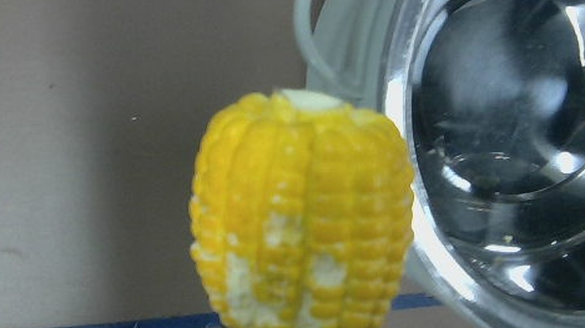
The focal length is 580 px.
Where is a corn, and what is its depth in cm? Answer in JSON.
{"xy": [301, 202], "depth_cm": 11.9}
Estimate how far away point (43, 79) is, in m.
0.34
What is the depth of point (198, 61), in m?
0.36
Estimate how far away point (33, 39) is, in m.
0.34
